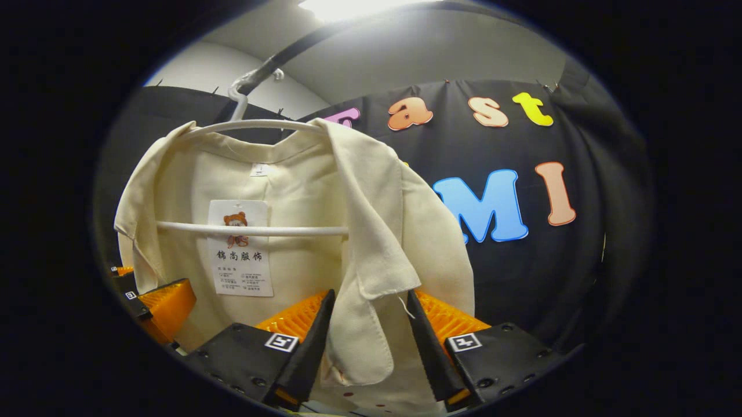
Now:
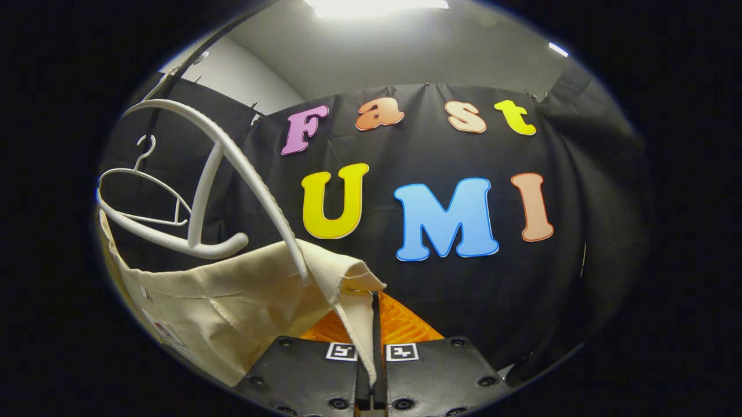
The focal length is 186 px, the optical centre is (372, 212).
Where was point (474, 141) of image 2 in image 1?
[498, 135]
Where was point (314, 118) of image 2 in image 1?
[346, 120]
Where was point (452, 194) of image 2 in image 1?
[484, 186]
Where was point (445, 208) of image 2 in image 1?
[479, 198]
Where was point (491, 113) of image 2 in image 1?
[511, 106]
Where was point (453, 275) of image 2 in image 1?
[490, 259]
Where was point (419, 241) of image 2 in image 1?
[459, 228]
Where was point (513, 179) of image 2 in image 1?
[537, 169]
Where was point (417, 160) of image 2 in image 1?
[450, 156]
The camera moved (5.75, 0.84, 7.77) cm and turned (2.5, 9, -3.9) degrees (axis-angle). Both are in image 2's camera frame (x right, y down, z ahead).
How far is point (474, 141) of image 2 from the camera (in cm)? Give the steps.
In image 1: (498, 135)
Lens distortion: too large to triangulate
Depth by eye ≈ 60.6 cm
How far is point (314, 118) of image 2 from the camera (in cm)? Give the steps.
In image 1: (346, 120)
Lens distortion: too large to triangulate
Depth by eye ≈ 83.0 cm
